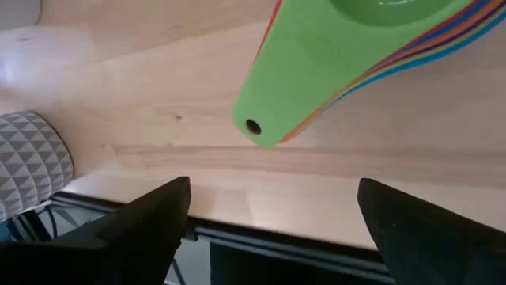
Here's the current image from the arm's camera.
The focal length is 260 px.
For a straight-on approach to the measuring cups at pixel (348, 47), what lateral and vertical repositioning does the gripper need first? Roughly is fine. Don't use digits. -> Right: one inch and up: two inches.
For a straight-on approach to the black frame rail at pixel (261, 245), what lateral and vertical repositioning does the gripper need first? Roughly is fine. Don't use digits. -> Left: zero inches and down: five inches.
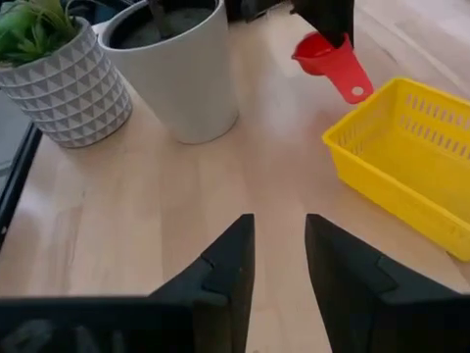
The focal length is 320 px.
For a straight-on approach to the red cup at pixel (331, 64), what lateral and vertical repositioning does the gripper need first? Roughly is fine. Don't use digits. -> Right: three inches and up: two inches.
